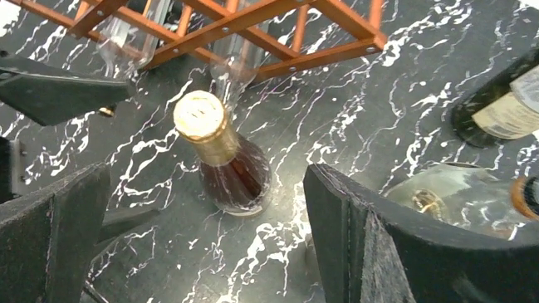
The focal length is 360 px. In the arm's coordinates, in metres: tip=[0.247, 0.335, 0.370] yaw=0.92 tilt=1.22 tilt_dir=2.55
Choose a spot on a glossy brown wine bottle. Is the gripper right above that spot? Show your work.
Glossy brown wine bottle: at (525, 100)
Spot straight below the gripper: (259, 228)
Offset right in the image ~ 0.276 m
Offset up in the image ~ 0.107 m
Image right, in the arm's axes = (cos(yaw), sin(yaw)) = (cos(0.92), sin(0.92)) = (0.606, 0.796)
Image up, in the arm's axes = (-sin(yaw), cos(yaw)) = (-0.796, 0.606)
Move = offset right * image right + offset up * image up = 0.276 * (0.606, 0.796) + 0.107 * (-0.796, 0.606) = (0.082, 0.285) m
Goal = tip + move = (0.247, 0.335) + (0.082, 0.285) = (0.329, 0.620) m
Distance to move = sqrt(0.082**2 + 0.285**2) = 0.297 m
Lined up (within 0.02 m)? 0.297 >= 0.02, so no
